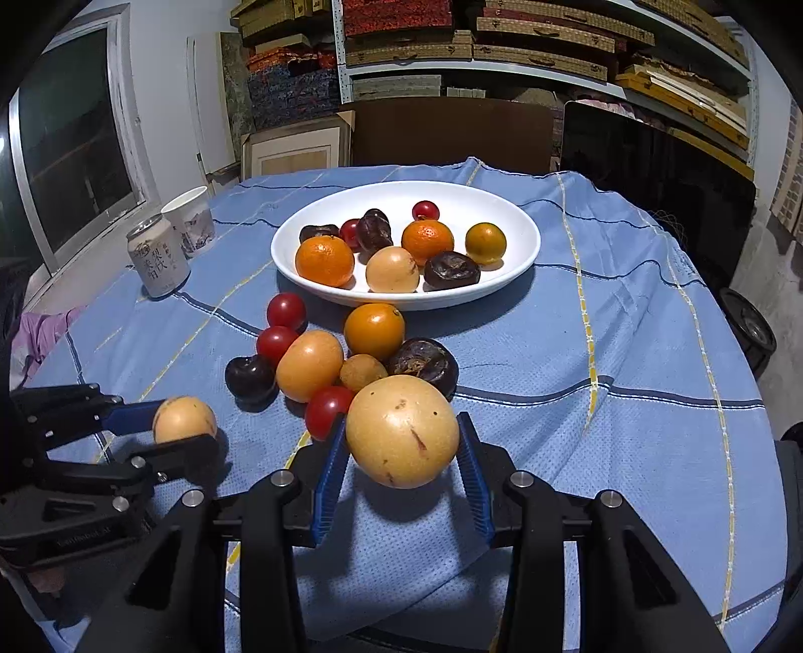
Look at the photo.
Operator: Edge to edge, how wide is the pale yellow round fruit at [402, 434]?
a) 2.5 inches b) 1.5 inches c) 6.9 inches d) 4.2 inches
Robot: b) 1.5 inches
Operator: Before the grasp: does the plain yellow fruit at [310, 365] fit within a 3 inches grip aperture?
a) No b) Yes
Robot: b) Yes
Operator: Identify the one closer to the camera: the plain yellow fruit at [310, 365] or the paper cup.
a) the paper cup b) the plain yellow fruit
Robot: b) the plain yellow fruit
